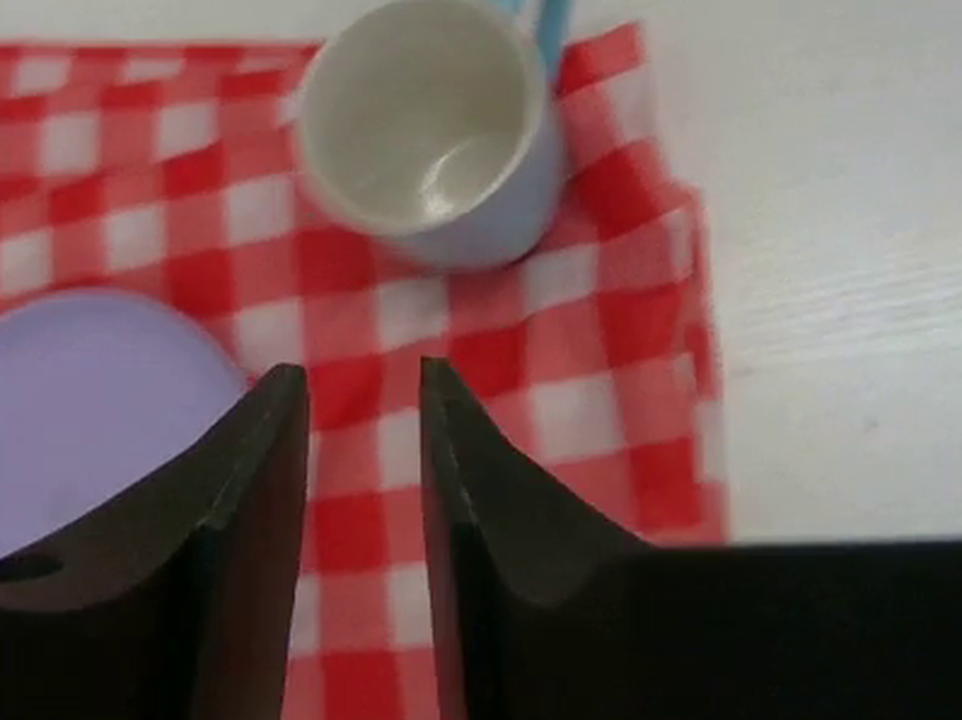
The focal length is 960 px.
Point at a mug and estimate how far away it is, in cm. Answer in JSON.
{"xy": [426, 112], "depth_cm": 35.3}
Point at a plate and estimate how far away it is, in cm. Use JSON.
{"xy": [83, 390], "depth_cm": 42.8}
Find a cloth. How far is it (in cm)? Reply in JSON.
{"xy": [581, 341], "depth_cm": 34.6}
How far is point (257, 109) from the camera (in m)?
0.433
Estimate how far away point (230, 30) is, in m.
0.457
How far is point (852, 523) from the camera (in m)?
0.337
